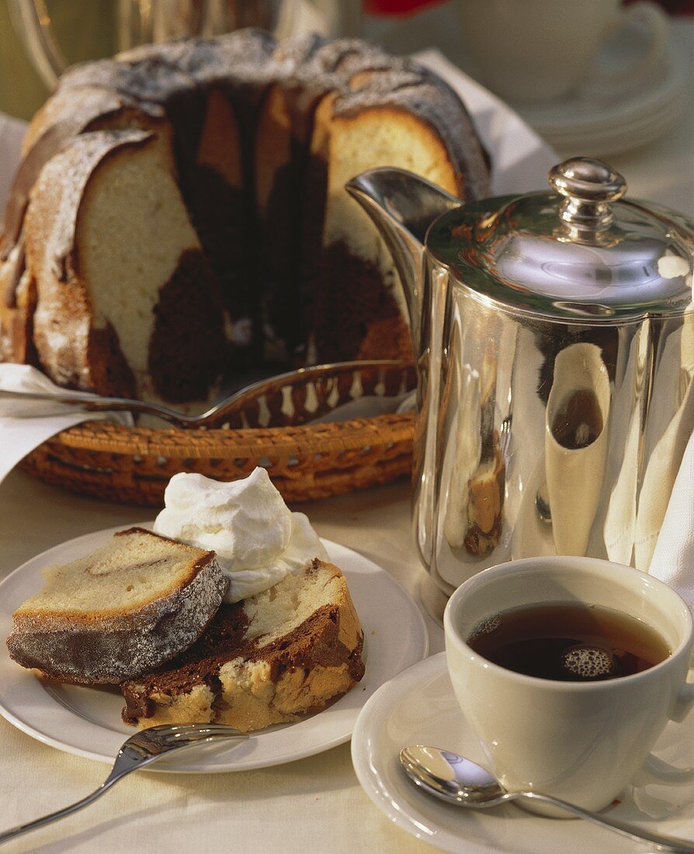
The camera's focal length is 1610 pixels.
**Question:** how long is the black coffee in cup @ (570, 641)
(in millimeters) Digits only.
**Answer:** 68

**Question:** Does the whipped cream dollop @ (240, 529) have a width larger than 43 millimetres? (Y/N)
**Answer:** Y

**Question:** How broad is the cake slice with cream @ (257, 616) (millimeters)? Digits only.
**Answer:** 97

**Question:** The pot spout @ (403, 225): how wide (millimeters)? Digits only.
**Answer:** 36

